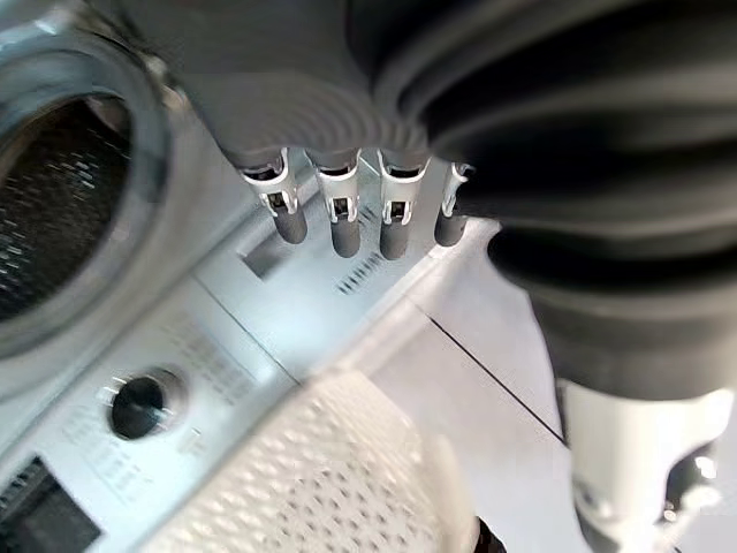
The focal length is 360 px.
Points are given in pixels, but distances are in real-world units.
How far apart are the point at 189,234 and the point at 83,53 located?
8.74 inches

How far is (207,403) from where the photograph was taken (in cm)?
27.2

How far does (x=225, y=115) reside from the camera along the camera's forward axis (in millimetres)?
79

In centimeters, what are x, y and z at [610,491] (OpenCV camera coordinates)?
(5.5, 4.5, 8.4)

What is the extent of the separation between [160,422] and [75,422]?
0.276 ft

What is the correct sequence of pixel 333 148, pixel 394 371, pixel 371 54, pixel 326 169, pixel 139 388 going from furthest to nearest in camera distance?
pixel 394 371 → pixel 139 388 → pixel 326 169 → pixel 333 148 → pixel 371 54

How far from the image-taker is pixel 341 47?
0.06m

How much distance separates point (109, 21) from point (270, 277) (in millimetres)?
253

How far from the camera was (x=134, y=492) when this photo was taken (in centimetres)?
27.2

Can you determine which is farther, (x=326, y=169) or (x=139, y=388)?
(x=139, y=388)

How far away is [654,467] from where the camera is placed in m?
0.08

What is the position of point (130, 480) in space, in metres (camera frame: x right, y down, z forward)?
(-0.185, 0.136, 0.273)

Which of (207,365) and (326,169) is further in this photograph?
(207,365)

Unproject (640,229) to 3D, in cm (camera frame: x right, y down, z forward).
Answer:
(3.4, -0.9, 4.6)

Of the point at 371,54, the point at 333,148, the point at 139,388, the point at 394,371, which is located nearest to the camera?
the point at 371,54

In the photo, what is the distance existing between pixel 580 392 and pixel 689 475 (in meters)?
0.04

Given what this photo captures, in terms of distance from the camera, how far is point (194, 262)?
0.29 m

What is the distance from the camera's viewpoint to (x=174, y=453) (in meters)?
0.27

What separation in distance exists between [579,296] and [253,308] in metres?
0.26

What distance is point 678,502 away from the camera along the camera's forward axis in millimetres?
84

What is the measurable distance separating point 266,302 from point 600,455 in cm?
24.1

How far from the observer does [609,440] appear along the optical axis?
0.08m

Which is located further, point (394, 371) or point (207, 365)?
point (394, 371)
